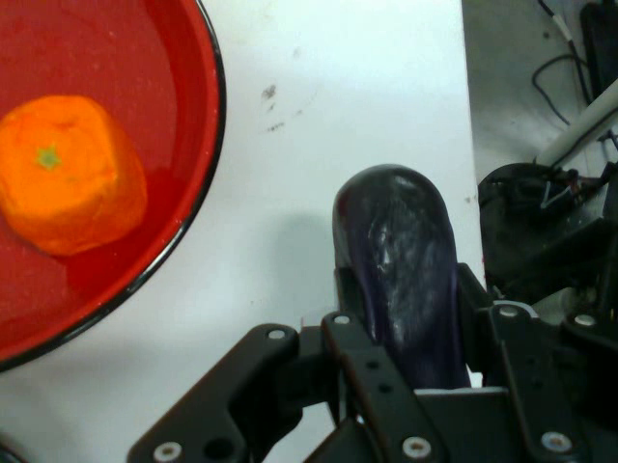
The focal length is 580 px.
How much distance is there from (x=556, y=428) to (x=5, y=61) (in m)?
0.290

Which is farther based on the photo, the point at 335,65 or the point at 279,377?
the point at 335,65

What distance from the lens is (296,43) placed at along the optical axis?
31.0 cm

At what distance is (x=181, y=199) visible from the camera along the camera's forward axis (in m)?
0.245

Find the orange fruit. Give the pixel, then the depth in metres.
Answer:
(67, 173), 0.223 metres

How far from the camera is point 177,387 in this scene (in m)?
0.250

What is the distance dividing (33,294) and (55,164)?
6.4 centimetres

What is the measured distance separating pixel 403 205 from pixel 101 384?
15.1cm

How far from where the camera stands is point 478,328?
162 mm

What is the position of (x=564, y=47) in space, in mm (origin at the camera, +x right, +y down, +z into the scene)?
(472, -340, 1093)

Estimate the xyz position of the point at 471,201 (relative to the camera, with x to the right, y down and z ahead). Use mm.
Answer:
(81, -15, 293)

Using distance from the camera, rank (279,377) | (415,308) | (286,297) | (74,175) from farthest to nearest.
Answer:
(286,297), (74,175), (415,308), (279,377)

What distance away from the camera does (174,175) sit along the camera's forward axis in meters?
0.271

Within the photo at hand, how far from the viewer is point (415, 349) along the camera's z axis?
0.556 ft

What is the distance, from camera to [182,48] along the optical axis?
0.277m

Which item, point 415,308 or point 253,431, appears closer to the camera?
point 253,431

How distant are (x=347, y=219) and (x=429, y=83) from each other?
6.00 inches

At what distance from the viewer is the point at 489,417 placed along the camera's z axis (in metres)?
0.111
